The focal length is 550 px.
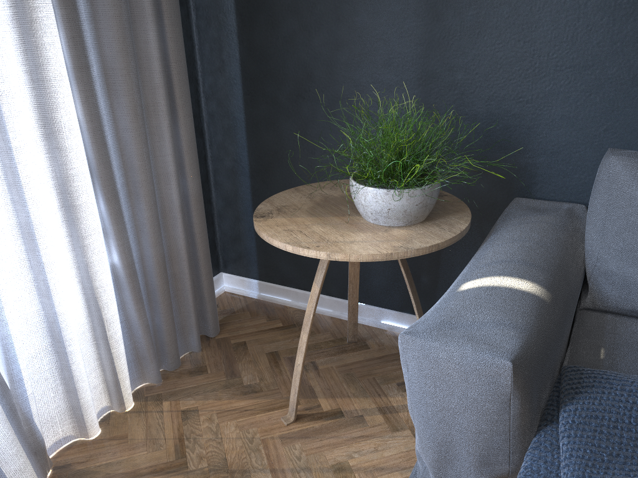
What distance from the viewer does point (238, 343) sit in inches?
80.1

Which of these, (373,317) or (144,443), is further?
(373,317)

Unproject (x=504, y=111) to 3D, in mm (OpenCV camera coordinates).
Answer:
(544, -399, 1616)

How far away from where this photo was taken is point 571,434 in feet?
3.10

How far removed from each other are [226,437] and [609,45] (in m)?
1.49

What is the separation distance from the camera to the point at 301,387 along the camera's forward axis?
1788mm

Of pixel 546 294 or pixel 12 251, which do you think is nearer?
pixel 546 294

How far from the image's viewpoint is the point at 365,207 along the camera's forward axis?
1.40 m

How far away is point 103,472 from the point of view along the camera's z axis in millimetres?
1486

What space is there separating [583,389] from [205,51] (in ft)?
5.46

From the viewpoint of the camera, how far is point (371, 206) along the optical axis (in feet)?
4.53

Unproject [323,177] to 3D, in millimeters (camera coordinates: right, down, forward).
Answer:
(17, -252, 1986)

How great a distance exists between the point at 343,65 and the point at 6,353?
127 centimetres

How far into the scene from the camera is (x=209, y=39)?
1993mm

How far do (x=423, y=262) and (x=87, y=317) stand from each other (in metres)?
1.09

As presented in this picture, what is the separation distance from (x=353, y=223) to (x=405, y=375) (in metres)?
0.50

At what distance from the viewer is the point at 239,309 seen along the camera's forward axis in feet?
7.41

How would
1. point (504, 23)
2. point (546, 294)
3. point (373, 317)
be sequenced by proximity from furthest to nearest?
point (373, 317)
point (504, 23)
point (546, 294)

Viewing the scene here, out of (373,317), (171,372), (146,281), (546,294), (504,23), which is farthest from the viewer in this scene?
(373,317)

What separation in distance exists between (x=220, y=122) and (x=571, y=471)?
167 centimetres

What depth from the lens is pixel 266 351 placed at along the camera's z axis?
1977 mm

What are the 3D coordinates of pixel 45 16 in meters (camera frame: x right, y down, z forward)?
(-0.62, -0.53, 1.26)
